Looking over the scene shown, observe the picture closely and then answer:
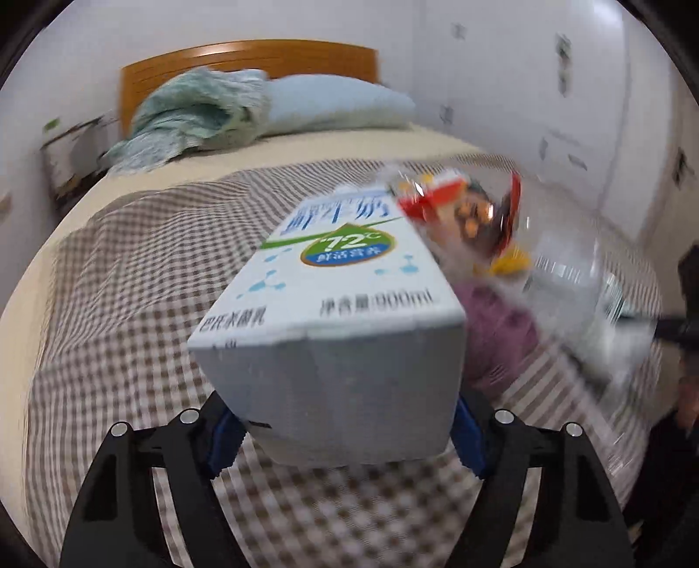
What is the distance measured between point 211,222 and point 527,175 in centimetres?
101.0

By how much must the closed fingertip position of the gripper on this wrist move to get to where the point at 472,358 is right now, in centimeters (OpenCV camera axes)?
(7.1, 0.2, 0.5)

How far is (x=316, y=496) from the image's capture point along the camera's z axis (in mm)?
108

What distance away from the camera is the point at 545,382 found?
0.501ft

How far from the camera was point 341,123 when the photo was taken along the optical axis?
1040mm

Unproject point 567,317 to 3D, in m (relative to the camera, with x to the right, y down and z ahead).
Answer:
(0.236, 0.025, 0.214)

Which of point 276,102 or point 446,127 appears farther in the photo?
point 446,127

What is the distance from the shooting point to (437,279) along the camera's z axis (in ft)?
0.22

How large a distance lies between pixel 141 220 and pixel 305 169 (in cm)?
35.3

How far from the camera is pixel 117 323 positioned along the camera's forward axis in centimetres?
17.1

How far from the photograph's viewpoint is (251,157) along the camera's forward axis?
64.8 centimetres

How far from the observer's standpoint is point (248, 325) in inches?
2.54

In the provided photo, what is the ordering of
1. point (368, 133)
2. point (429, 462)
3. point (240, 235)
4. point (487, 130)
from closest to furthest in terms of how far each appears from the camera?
point (429, 462)
point (240, 235)
point (368, 133)
point (487, 130)

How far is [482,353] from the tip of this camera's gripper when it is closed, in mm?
77

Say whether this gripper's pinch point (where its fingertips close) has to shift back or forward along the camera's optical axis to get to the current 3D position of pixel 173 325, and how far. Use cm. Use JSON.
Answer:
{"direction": "forward", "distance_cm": 5.3}

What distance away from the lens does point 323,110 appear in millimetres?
960

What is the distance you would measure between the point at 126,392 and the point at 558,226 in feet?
2.45

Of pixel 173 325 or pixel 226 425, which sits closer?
pixel 226 425

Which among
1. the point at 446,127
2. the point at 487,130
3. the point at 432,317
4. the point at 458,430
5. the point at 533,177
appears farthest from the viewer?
the point at 446,127

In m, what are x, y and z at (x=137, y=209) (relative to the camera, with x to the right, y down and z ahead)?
(-0.301, -0.121, 0.287)

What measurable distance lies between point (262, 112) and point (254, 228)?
2.418 ft

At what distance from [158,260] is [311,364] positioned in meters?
0.28

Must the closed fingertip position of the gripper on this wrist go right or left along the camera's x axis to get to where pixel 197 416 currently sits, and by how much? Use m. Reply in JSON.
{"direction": "left", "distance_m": 0.048}

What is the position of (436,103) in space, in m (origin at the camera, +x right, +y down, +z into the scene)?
(0.718, -1.514, 1.667)

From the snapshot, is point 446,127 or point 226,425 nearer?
point 226,425

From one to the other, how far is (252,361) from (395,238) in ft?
0.21

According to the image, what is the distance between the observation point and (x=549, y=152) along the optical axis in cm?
107.9
